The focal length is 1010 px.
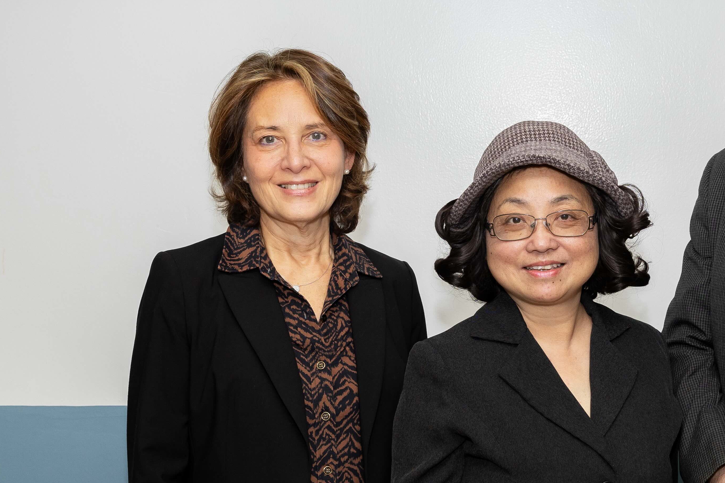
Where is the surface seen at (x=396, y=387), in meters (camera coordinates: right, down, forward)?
(0.07, 0.28, 1.91)

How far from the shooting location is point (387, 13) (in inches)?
104

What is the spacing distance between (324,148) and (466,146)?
806mm

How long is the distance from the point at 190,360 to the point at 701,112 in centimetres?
148

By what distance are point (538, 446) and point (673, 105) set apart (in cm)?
131

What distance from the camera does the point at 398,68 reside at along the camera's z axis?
2.66 meters

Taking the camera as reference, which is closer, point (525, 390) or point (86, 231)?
point (525, 390)

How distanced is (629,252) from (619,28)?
102cm

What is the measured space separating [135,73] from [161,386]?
1.13 metres

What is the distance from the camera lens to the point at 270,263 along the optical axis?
1.92m

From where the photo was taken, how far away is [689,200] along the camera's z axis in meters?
2.57

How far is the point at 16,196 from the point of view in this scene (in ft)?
9.04

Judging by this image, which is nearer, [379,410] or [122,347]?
[379,410]

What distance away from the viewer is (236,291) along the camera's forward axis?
6.19 ft

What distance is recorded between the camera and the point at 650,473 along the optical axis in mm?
1610

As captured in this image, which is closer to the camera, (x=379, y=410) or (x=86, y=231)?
(x=379, y=410)

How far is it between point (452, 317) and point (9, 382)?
1.17 metres

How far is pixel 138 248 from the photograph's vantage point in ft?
8.96

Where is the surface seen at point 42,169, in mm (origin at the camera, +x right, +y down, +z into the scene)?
(-808, -176, 2748)

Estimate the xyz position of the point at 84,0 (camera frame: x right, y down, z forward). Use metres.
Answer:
(-0.69, -0.60, 2.73)

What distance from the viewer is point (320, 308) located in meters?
1.93
